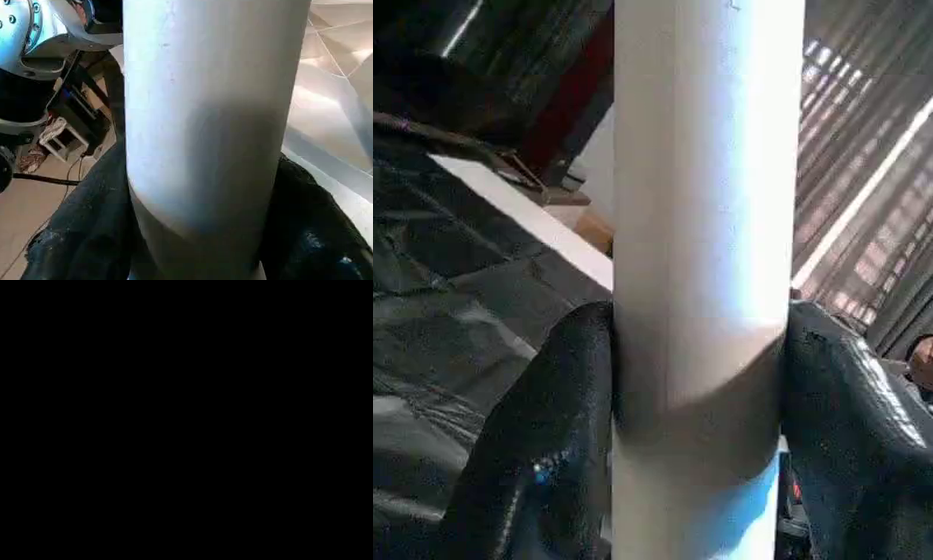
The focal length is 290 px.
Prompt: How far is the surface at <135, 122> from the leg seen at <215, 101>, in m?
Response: 0.019

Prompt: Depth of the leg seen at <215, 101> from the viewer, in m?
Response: 0.057

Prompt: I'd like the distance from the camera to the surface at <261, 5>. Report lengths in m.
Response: 0.051

